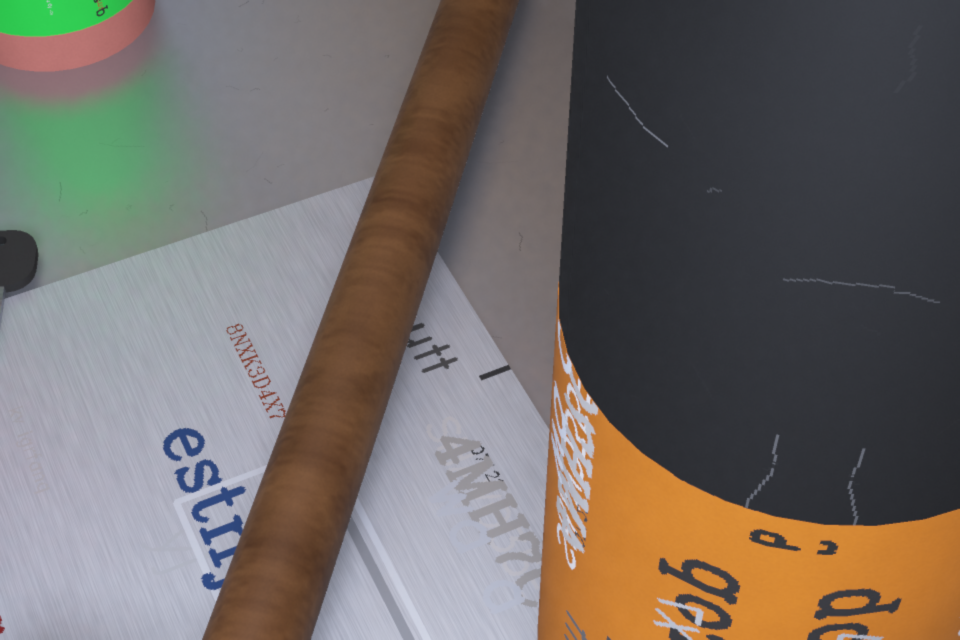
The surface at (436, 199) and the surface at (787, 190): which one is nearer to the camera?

the surface at (787, 190)

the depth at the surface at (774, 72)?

196 millimetres

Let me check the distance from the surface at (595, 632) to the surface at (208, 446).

171 millimetres

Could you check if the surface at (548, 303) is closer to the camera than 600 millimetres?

yes

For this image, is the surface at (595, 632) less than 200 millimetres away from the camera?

no

